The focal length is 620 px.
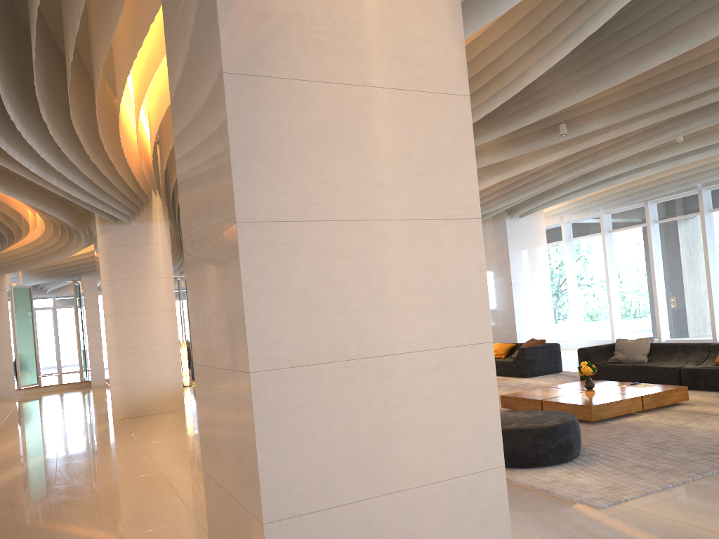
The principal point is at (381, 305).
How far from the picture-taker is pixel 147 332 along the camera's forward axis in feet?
37.5

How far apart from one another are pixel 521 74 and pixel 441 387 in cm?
420

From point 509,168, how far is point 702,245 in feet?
20.1

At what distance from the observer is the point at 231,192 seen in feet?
8.54

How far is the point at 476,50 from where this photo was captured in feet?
19.6

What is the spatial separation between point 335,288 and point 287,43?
3.57 feet

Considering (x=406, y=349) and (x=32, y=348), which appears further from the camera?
(x=32, y=348)

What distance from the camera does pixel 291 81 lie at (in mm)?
2717

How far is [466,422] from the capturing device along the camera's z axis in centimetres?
303

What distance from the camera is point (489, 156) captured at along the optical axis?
8974 millimetres

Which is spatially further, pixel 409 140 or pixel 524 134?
pixel 524 134

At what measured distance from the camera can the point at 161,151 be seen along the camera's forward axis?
369 inches

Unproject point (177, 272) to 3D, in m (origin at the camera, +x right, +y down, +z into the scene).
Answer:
(-7.11, -1.15, 21.79)

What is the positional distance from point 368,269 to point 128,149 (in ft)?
24.8

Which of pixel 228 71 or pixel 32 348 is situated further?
pixel 32 348

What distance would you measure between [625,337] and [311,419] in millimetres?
14503

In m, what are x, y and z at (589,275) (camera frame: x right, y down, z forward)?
(5.55, -0.80, 16.58)

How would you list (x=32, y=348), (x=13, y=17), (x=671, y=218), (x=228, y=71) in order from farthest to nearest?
(x=32, y=348), (x=671, y=218), (x=13, y=17), (x=228, y=71)

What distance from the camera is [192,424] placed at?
32.0 ft

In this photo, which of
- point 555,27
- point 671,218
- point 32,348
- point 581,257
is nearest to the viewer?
point 555,27

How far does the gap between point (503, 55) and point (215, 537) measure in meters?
4.88

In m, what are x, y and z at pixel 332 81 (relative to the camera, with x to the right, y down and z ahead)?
(-0.22, -1.01, 2.81)

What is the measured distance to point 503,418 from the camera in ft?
19.0
